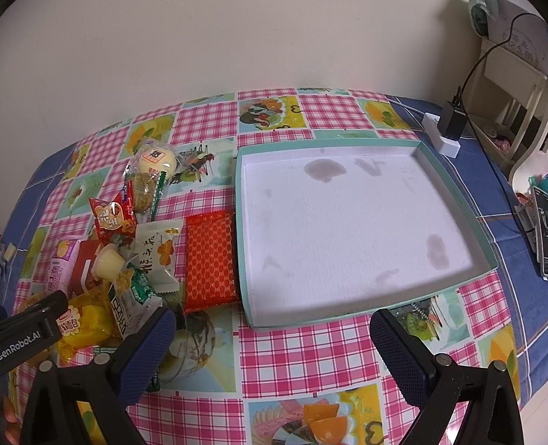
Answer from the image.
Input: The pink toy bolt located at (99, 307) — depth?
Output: Not in this picture.
Input: How far does the camera sit from the black plug?
Output: Roughly 34.2 cm.
Input: What's the depth of the shallow teal-rimmed tray located at (242, 239) in this frame?
Output: Roughly 26.3 cm.
Input: red patterned packet visible?
Output: Yes.
